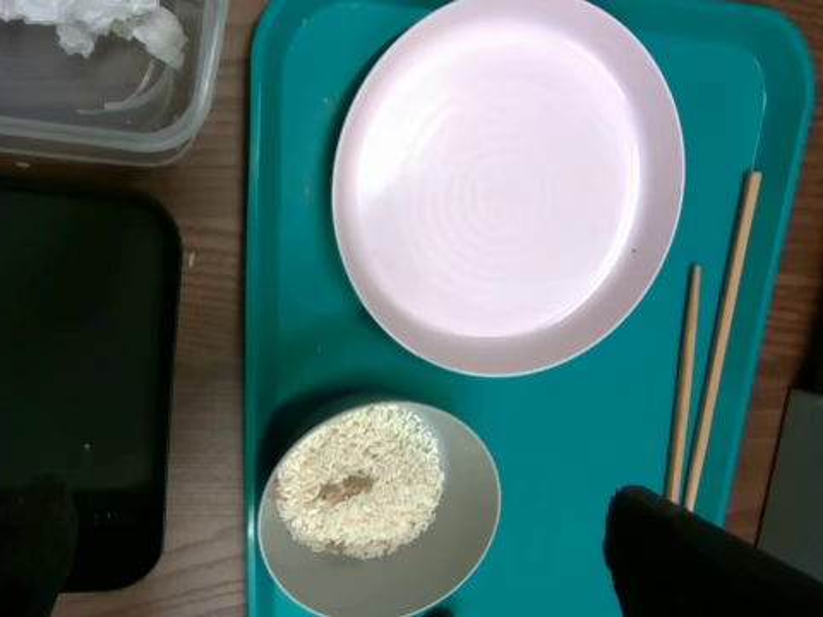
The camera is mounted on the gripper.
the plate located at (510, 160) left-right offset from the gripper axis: right 8.6 cm
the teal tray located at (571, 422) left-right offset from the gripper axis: right 13.7 cm
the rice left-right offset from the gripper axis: right 0.9 cm
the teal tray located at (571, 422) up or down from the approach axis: down
